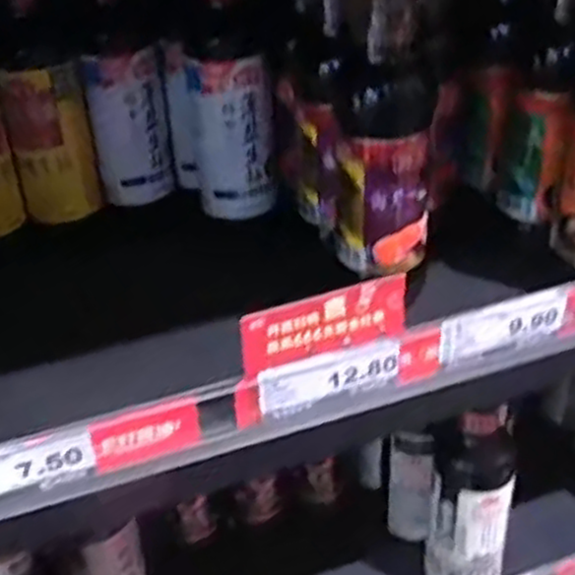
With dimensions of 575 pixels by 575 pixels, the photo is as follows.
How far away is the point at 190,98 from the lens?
593mm

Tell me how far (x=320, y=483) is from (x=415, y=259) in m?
0.278

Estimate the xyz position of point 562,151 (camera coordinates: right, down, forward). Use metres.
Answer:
(0.178, -0.089, 0.519)

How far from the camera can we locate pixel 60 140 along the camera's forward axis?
0.593 metres

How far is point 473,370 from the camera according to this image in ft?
1.650

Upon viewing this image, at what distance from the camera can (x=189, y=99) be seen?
0.594m

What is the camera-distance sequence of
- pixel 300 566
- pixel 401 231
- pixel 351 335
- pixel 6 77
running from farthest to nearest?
pixel 300 566 → pixel 6 77 → pixel 401 231 → pixel 351 335

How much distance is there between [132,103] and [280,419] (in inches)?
11.46

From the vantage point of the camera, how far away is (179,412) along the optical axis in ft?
1.415

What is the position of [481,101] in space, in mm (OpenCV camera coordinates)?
(144, -139, 589)

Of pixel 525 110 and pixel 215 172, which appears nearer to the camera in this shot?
pixel 525 110

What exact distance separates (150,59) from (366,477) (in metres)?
0.444

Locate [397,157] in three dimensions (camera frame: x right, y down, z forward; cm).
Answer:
(6.7, -8.1, 48.3)

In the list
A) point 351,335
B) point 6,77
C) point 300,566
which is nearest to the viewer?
point 351,335

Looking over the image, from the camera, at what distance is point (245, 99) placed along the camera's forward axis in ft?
1.860

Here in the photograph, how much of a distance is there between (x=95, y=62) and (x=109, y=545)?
37.1cm

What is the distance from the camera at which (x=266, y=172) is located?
2.012 feet

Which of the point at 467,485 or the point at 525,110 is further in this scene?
the point at 467,485

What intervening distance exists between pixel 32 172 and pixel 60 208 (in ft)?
0.118

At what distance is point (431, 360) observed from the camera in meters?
0.481

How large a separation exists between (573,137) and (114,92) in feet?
1.095

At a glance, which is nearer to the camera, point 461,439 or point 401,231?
point 401,231

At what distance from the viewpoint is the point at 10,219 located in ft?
1.999
